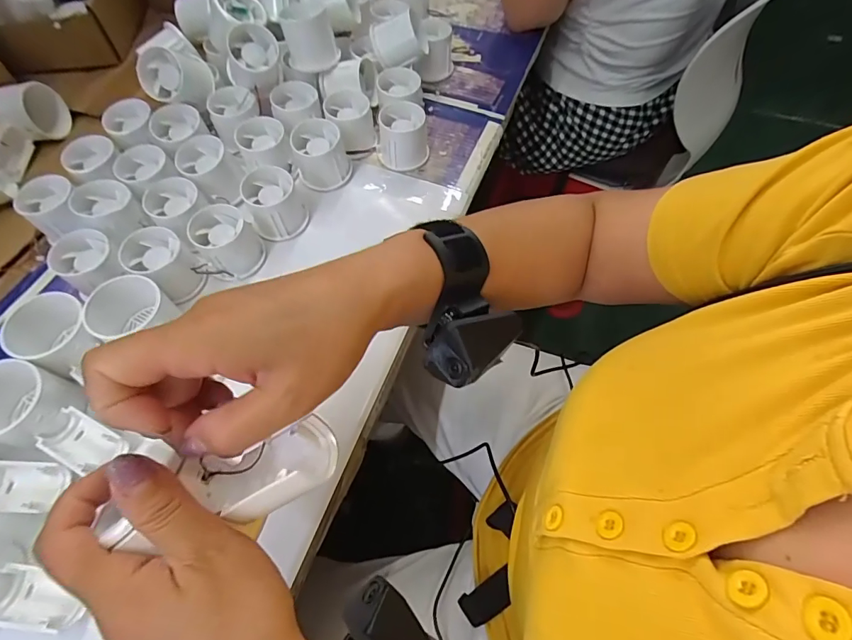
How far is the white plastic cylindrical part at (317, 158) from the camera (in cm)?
46.7
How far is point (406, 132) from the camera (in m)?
0.459
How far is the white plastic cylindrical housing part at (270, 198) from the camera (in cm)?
43.9
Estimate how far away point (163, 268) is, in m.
0.381
